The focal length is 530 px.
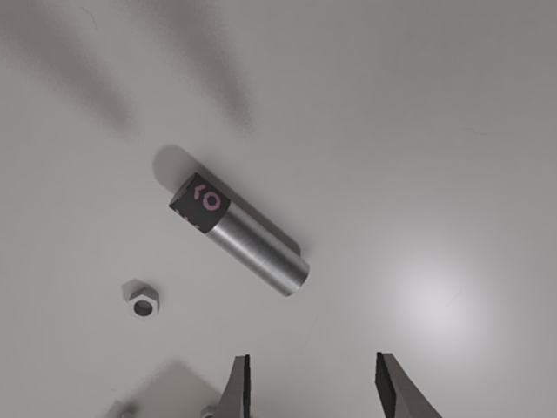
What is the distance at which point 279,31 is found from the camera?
0.665 feet

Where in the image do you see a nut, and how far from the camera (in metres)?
(141, 311), 0.244 metres

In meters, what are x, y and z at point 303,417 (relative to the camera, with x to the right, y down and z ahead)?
(0.013, 0.110, 0.277)

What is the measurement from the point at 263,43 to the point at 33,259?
14.0cm

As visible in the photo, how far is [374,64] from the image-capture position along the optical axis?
209 millimetres

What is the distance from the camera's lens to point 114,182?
22.2 centimetres

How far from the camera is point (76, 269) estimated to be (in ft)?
0.778

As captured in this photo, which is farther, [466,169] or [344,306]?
[344,306]

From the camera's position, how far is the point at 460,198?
0.234 m

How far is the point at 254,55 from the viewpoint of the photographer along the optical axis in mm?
206

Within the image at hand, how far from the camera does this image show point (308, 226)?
235 millimetres

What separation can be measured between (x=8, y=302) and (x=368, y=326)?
17.1cm

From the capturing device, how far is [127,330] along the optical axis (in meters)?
0.251

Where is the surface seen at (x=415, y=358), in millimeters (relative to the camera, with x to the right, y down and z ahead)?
(69, 75, 266)

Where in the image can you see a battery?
(239, 235)

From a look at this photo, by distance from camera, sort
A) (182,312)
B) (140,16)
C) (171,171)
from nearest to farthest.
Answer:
(140,16) → (171,171) → (182,312)

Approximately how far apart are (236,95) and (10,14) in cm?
9.0

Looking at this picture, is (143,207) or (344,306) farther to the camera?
(344,306)

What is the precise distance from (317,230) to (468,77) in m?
0.089
